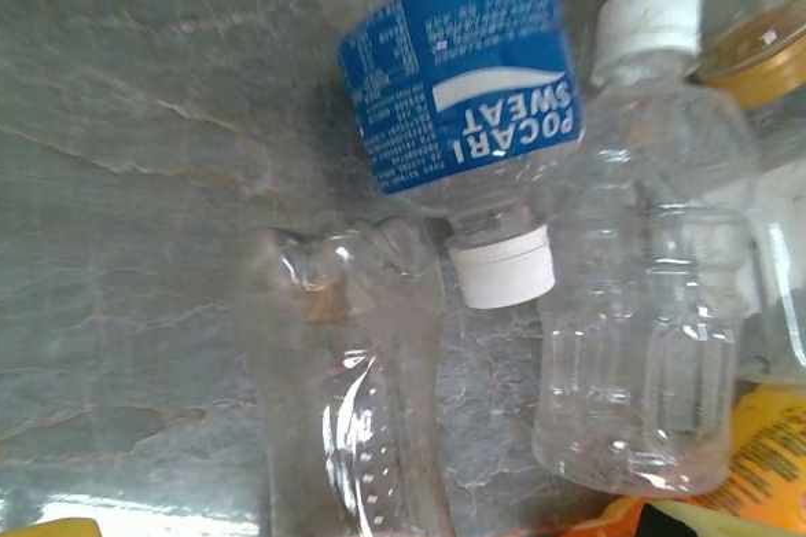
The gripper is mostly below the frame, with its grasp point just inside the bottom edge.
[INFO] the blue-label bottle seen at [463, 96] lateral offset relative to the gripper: right 2 cm
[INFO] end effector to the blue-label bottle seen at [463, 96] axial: 8 cm
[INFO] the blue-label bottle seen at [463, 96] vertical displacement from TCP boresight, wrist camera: up 7 cm
